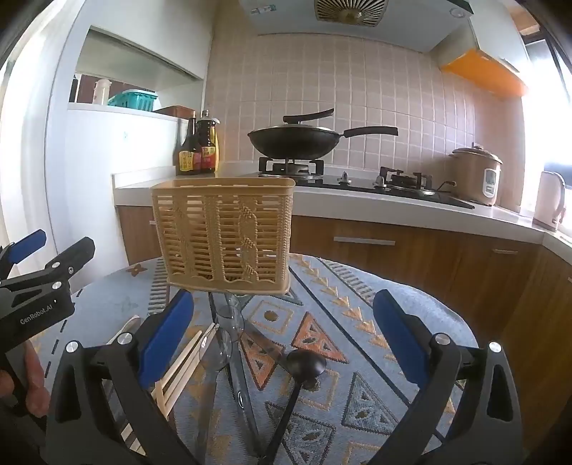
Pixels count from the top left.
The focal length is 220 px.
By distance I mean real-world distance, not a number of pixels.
- I'm wondering how far pixel (301, 190) is from pixel (233, 217). Reply in plain English.
- Pixel (233, 217) and pixel (301, 190) sit about 0.233 metres from each other.
- I need the actual distance from pixel (322, 147) to pixel (358, 225), not the on-screen one. Reply in plain English.
- Pixel (358, 225) lies at a distance from pixel (322, 147) of about 0.316 metres.
- What is the Euclidean distance between pixel (455, 296) and pixel (141, 218)? Reply in plain English.
- The Euclidean distance from pixel (455, 296) to pixel (141, 218) measures 0.952 metres.
- Range to pixel (358, 225)? Reply in plain English.
- The camera sees pixel (358, 225) at a depth of 0.462 metres.
- Who is nearer to the camera, pixel (182, 302) or pixel (455, 296)? Reply in plain English.
- Between pixel (455, 296) and pixel (182, 302), the nearer to the camera turns out to be pixel (182, 302).
- Quick one: depth of pixel (322, 147)? Reply in plain English.
- From the viewpoint of this photo, pixel (322, 147) is 0.649 metres away.
